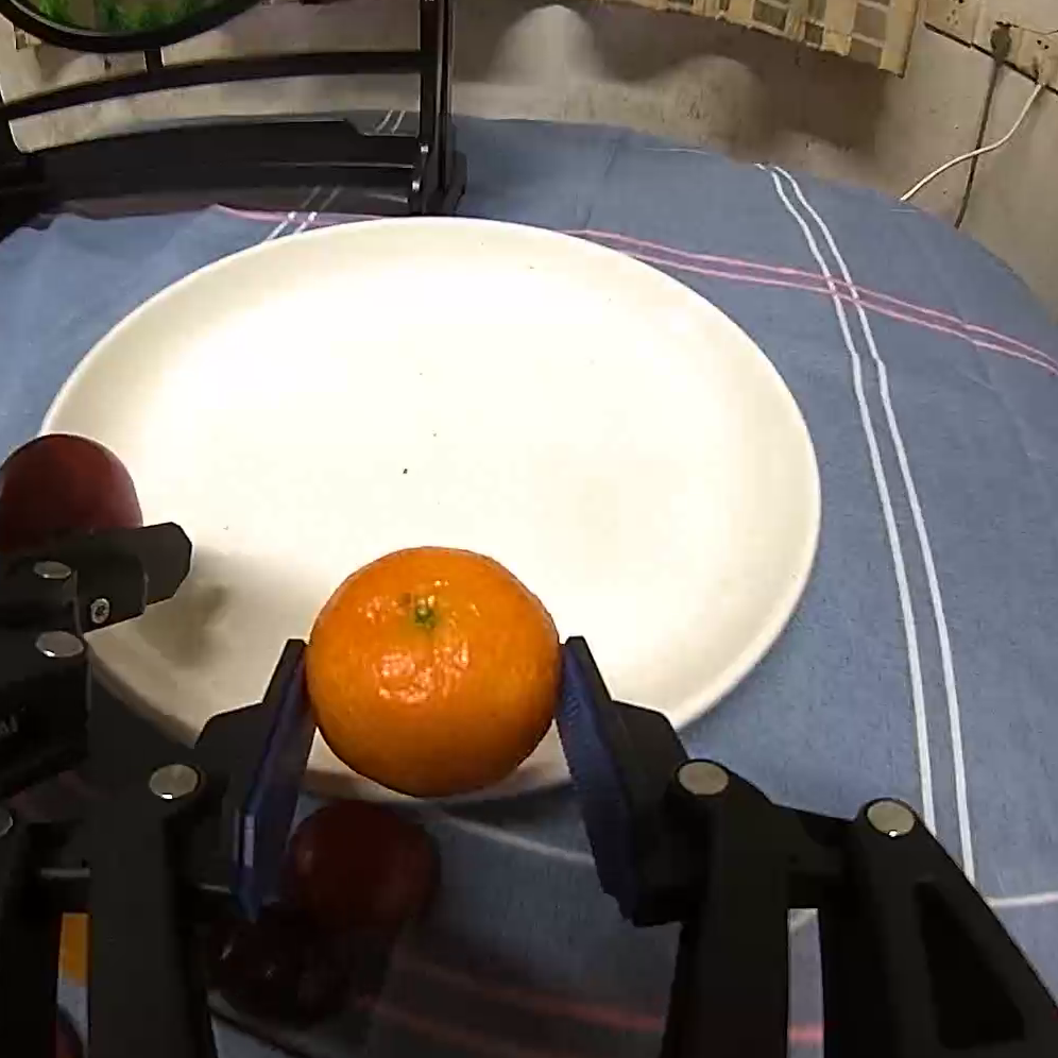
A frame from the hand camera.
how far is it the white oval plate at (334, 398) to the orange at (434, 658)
16.0 cm

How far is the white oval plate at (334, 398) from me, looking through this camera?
24.0 cm

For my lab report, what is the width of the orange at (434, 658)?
4.1 cm

